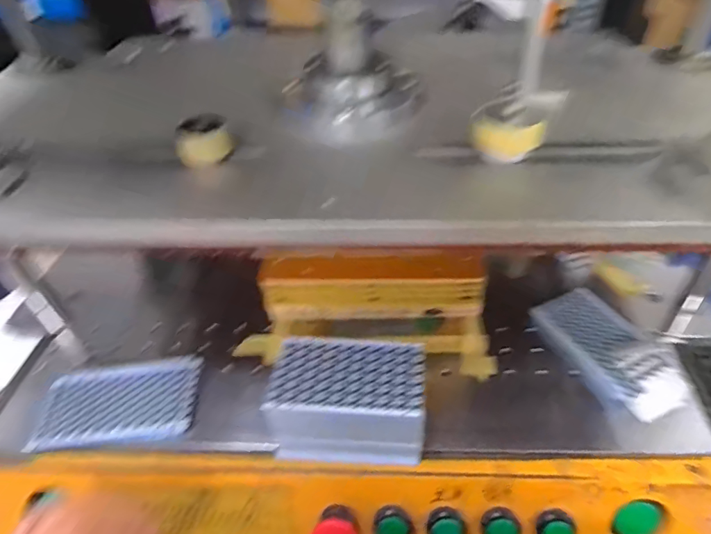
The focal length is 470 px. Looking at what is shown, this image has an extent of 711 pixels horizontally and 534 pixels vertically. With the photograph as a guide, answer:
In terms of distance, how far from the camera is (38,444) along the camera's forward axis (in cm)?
41.1

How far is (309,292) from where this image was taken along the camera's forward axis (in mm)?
437

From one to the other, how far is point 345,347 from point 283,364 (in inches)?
1.98

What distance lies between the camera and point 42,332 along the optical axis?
52.4 cm

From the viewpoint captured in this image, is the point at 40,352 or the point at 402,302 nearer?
the point at 402,302

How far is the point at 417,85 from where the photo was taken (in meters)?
0.43

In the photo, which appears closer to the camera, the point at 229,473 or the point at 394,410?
the point at 394,410

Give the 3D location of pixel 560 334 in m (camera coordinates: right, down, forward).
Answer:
(0.201, 0.066, 0.443)

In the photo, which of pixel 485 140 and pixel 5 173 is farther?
pixel 5 173

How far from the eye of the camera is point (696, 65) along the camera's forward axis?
45.3 cm

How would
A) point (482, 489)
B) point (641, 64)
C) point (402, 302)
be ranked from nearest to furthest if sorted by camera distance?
1. point (482, 489)
2. point (402, 302)
3. point (641, 64)

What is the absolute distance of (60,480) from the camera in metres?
0.41

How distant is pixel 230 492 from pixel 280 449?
54 millimetres

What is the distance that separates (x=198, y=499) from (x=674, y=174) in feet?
1.48

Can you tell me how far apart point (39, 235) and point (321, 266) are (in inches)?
8.07

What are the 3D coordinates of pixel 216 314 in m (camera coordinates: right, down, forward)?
(-0.225, 0.078, 0.793)

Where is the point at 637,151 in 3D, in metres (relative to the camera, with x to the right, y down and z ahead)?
(0.222, -0.091, 0.352)

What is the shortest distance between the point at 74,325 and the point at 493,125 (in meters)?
0.49

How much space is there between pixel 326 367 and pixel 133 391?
194 mm

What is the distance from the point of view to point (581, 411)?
0.55 meters

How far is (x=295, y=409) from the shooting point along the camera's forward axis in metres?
0.35

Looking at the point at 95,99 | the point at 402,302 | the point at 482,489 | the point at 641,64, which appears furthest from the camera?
the point at 95,99

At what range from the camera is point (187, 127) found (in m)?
0.38
